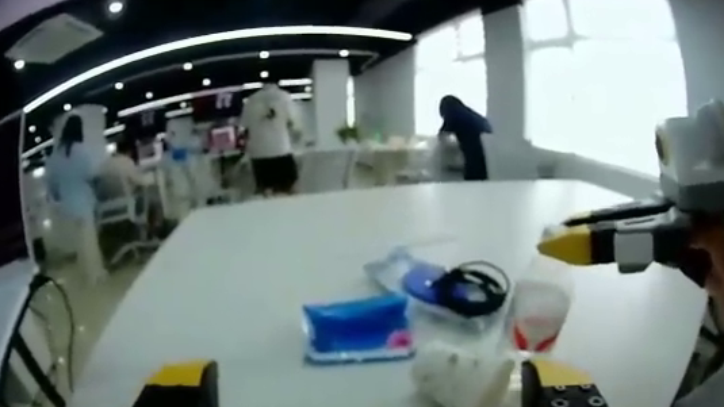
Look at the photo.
1. Let me know the length of the blue packet @ (x=366, y=330).
a: 262 millimeters b: 127 millimeters
b
2. depth from camera for the paper cup @ (x=466, y=381)
a: 305 millimeters b: 206 millimeters
b
3. Checking: how far is the blue packet @ (x=366, y=330) from my camera right now?
a: 337 millimeters b: 192 millimeters
a
